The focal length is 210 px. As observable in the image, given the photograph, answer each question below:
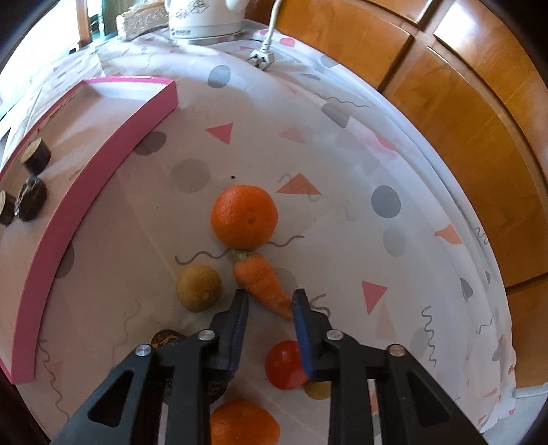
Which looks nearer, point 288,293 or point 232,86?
point 288,293

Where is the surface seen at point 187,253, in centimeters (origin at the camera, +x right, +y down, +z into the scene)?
(-5.3, 1.0, 12.8)

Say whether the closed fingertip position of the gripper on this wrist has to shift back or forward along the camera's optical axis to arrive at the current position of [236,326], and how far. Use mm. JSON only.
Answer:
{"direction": "back", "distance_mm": 43}

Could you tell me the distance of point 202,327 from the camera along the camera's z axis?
0.115m

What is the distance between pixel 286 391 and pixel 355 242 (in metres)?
0.122

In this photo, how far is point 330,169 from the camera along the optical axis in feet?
0.575

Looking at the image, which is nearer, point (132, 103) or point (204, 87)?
point (132, 103)

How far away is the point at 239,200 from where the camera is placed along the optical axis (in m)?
0.114

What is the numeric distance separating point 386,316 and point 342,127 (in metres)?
0.173

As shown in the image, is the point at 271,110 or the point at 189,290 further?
the point at 271,110

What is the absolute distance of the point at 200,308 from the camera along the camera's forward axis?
106 millimetres

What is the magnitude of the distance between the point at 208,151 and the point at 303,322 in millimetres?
143

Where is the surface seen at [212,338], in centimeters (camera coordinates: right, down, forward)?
(-2.3, 4.0, 7.5)

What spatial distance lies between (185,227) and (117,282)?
6.1 centimetres

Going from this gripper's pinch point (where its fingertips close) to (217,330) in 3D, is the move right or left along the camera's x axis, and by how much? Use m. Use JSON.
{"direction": "left", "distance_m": 0.023}

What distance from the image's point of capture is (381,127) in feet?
0.671

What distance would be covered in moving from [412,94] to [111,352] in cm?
41.5

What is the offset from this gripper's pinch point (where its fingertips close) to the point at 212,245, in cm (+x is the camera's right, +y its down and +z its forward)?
(-3.8, -3.2, 0.4)

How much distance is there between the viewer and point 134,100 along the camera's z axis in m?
0.159

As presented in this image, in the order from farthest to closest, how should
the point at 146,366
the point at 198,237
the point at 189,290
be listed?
the point at 198,237
the point at 189,290
the point at 146,366

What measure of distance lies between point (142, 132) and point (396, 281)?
25.2cm

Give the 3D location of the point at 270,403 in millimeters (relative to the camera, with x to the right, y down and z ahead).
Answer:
(1, 106, 105)

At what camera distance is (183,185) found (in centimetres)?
14.2

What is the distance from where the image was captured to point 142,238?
0.123 meters

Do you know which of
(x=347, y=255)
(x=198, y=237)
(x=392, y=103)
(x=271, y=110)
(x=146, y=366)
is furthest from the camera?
(x=392, y=103)

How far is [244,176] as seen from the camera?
6.13 inches

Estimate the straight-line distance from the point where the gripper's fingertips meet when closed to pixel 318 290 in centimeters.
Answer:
3.4
